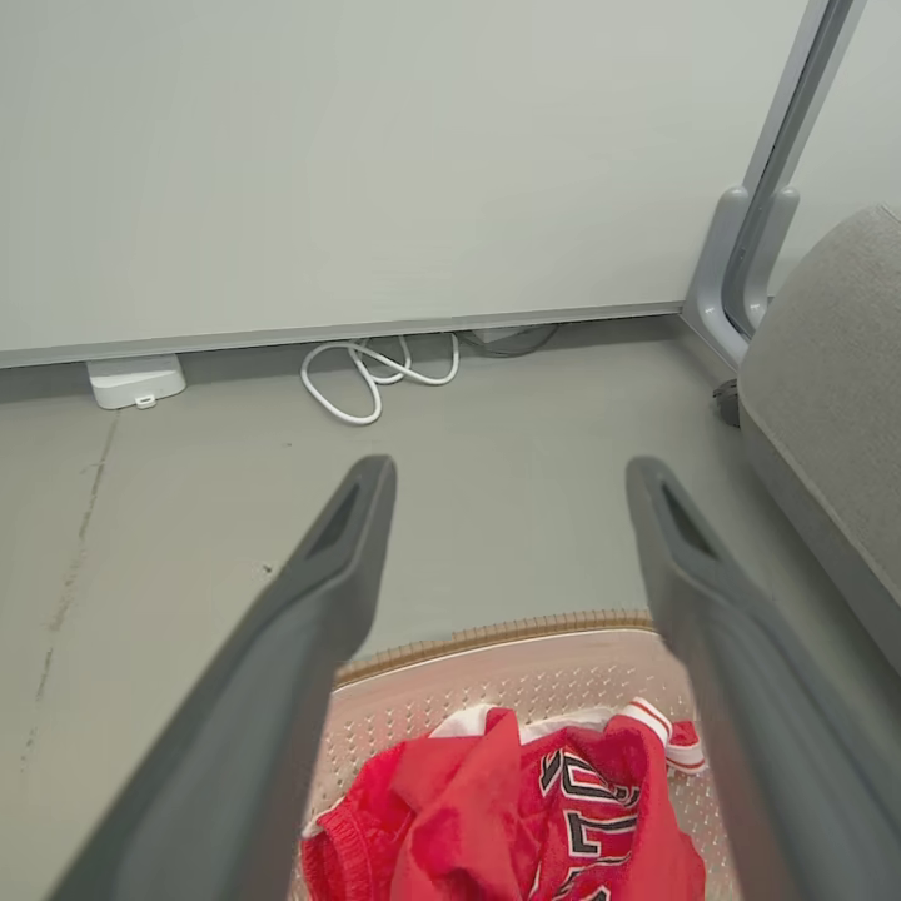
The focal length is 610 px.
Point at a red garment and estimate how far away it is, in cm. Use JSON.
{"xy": [484, 815], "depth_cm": 31.4}
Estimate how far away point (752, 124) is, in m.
0.70
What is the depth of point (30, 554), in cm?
52.9
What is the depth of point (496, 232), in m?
0.69
